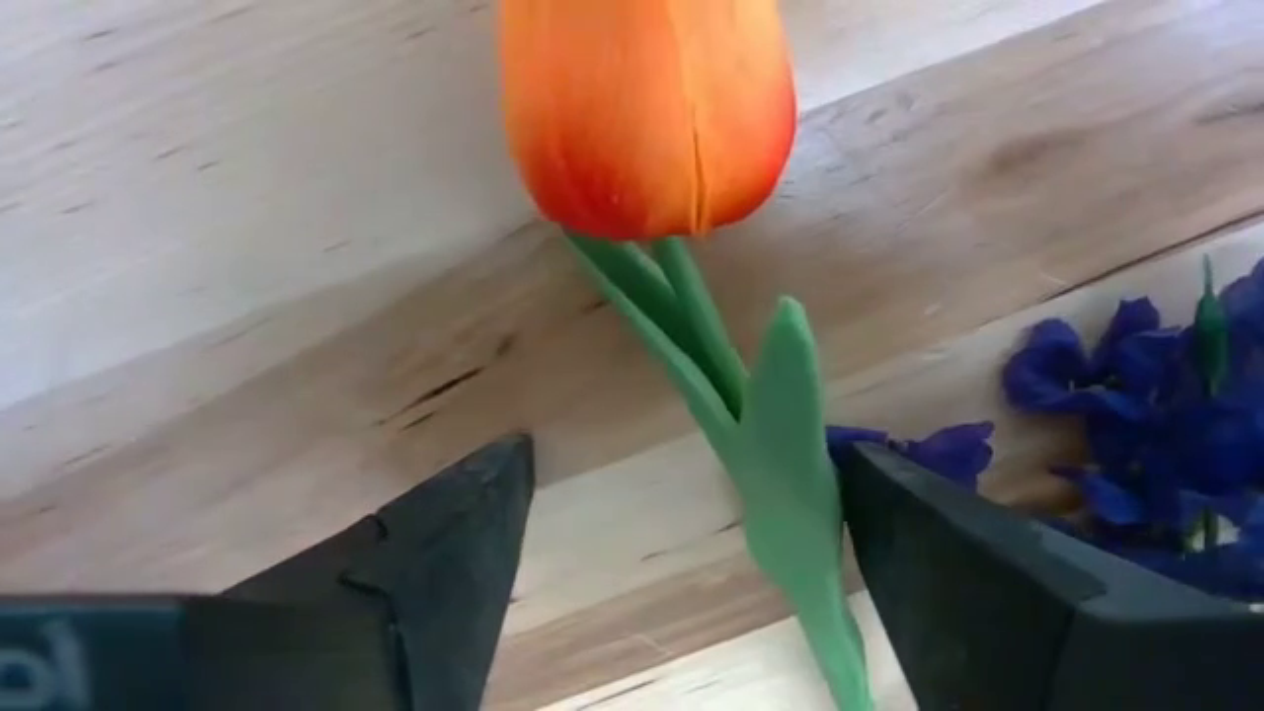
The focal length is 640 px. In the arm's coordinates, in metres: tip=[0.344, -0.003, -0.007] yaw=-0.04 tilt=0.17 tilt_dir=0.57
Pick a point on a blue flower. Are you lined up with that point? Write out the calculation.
Blue flower: pixel (954, 453)
Spot straight below the gripper: (695, 472)
Error right in the picture ≈ 0.040 m
Error up in the picture ≈ 0.006 m
Picture right, in the arm's axes = (cos(yaw), sin(yaw)) = (cos(-0.04), sin(-0.04)) = (0.999, -0.040)
Picture up, in the arm's axes = (-sin(yaw), cos(yaw)) = (0.040, 0.999)
Move = error right × picture right + error up × picture up = 0.040 × (0.999, -0.040) + 0.006 × (0.040, 0.999) = (0.040, 0.004) m
Target = tip + move = (0.344, -0.003) + (0.040, 0.004) = (0.384, 0.001) m
Length of the move = √(0.040² + 0.004²) = 0.040 m
Lined up (within 0.02 m)? 0.040 ≥ 0.02, so no
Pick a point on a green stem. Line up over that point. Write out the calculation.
Green stem: pixel (674, 255)
Spot straight below the gripper: (695, 472)
Error right in the picture ≈ -0.007 m
Error up in the picture ≈ 0.038 m
Picture right, in the arm's axes = (cos(yaw), sin(yaw)) = (cos(-0.04), sin(-0.04)) = (0.999, -0.040)
Picture up, in the arm's axes = (-sin(yaw), cos(yaw)) = (0.040, 0.999)
Move = error right × picture right + error up × picture up = -0.007 × (0.999, -0.040) + 0.038 × (0.040, 0.999) = (-0.005, 0.038) m
Target = tip + move = (0.344, -0.003) + (-0.005, 0.038) = (0.339, 0.035) m
Length of the move = √((-0.005)² + 0.038²) = 0.038 m
Lined up already (within 0.02 m)? 0.038 ≥ 0.02, so no
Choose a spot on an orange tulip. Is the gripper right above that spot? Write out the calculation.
Orange tulip: pixel (646, 79)
Spot straight below the gripper: (695, 472)
Error right in the picture ≈ -0.013 m
Error up in the picture ≈ 0.058 m
Picture right, in the arm's axes = (cos(yaw), sin(yaw)) = (cos(-0.04), sin(-0.04)) = (0.999, -0.040)
Picture up, in the arm's axes = (-sin(yaw), cos(yaw)) = (0.040, 0.999)
Move = error right × picture right + error up × picture up = -0.013 × (0.999, -0.040) + 0.058 × (0.040, 0.999) = (-0.011, 0.058) m
Target = tip + move = (0.344, -0.003) + (-0.011, 0.058) = (0.333, 0.055) m
Length of the move = √((-0.011)² + 0.058²) = 0.059 m
Lined up (within 0.02 m)? 0.059 ≥ 0.02, so no
